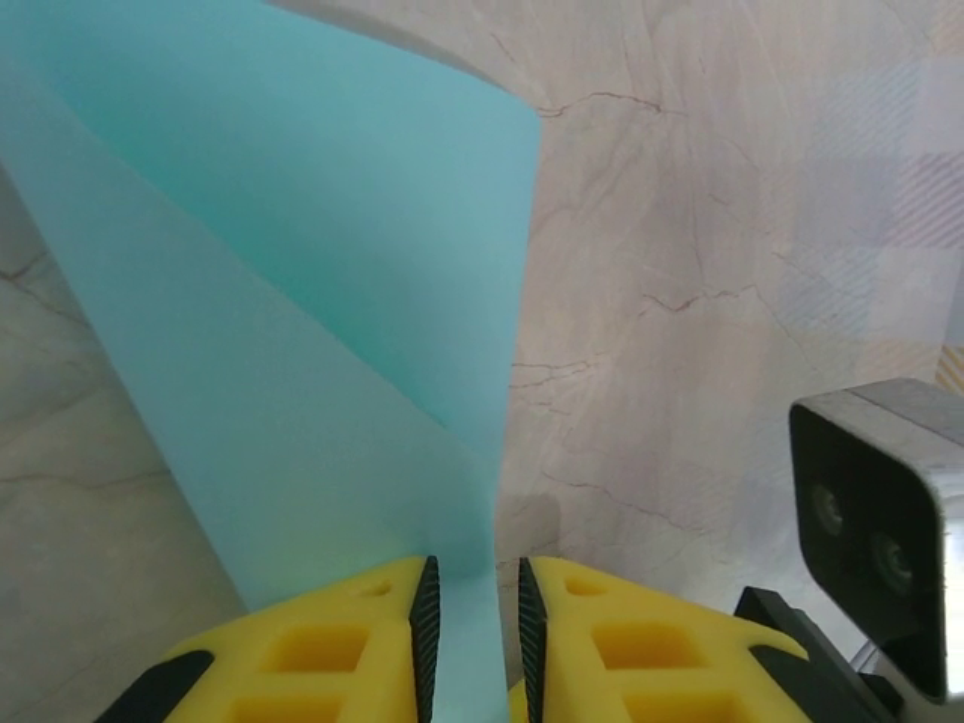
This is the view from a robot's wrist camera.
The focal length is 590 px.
alignment offset from the tool axis to the teal paper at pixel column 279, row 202 (centimetres; positive means right and up) = (-2.7, 5.7)
approach-axis distance from the gripper tips to the teal paper (centimetres) = 1.2
